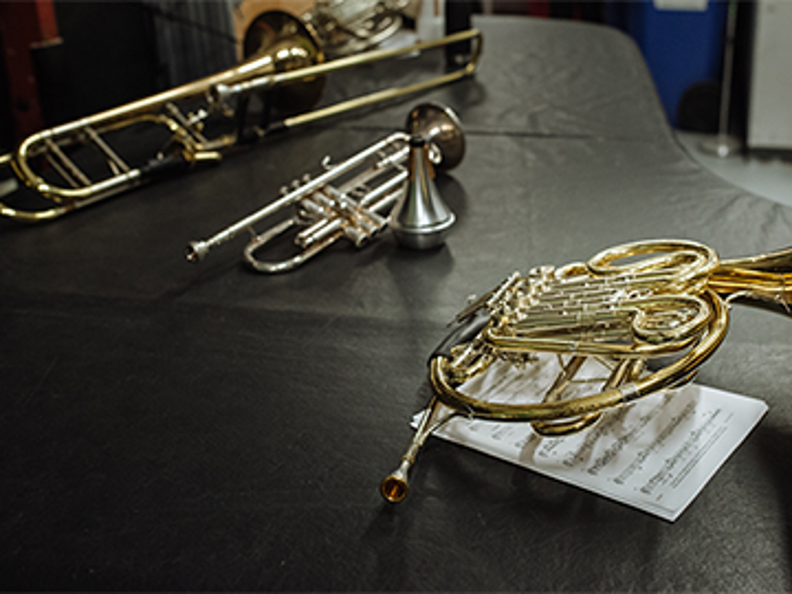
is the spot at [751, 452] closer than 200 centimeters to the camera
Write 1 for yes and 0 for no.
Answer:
1
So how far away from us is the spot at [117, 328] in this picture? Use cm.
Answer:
139.6
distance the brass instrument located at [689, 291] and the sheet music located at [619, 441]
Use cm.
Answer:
14.5
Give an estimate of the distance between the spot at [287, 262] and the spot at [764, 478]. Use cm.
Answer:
63.9
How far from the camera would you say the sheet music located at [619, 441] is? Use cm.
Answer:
116.6
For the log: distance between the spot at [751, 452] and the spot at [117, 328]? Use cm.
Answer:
66.8
